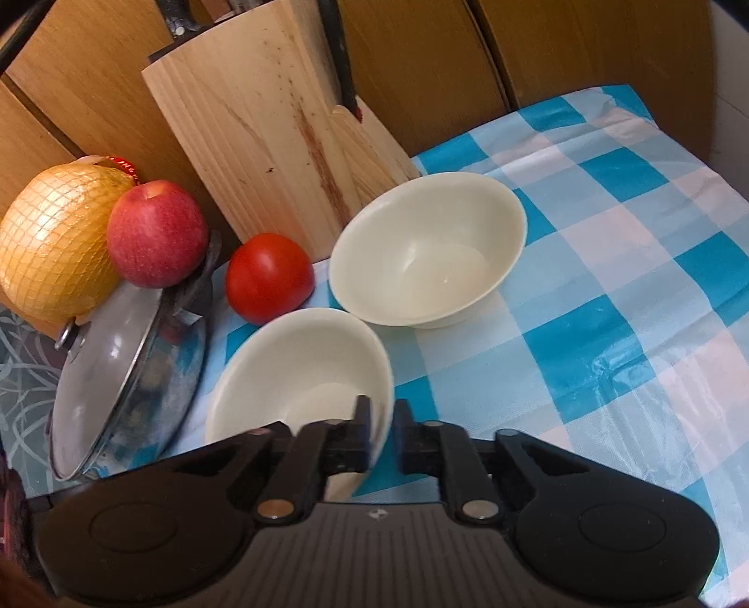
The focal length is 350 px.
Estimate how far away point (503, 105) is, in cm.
27.8
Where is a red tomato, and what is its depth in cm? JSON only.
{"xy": [269, 275], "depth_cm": 23.7}
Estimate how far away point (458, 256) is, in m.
0.22
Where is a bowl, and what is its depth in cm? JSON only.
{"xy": [420, 258], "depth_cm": 22.7}
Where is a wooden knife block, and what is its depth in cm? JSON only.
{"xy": [248, 96], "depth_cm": 17.1}
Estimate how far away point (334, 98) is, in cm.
18.7
